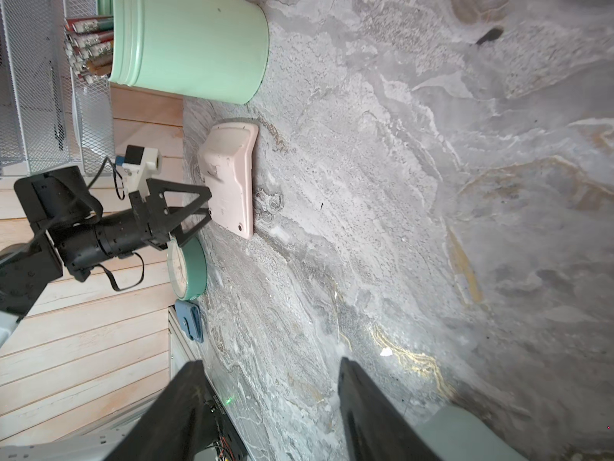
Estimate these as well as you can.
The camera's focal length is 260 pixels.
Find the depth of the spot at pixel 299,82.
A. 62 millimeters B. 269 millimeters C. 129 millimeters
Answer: B. 269 millimeters
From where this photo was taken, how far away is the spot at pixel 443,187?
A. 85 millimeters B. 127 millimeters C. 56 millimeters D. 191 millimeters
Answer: D. 191 millimeters
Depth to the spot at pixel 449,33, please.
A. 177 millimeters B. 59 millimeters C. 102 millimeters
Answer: A. 177 millimeters
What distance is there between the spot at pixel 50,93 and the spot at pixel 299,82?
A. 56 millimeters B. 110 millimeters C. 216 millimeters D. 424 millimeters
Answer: D. 424 millimeters
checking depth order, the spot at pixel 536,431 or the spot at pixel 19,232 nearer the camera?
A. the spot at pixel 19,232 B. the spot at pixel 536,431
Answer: B. the spot at pixel 536,431
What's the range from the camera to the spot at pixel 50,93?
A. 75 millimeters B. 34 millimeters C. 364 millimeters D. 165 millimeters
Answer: C. 364 millimeters
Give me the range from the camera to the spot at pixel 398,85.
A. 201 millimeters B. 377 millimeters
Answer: A. 201 millimeters
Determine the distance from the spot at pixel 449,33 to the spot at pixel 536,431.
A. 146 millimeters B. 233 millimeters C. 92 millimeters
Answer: B. 233 millimeters
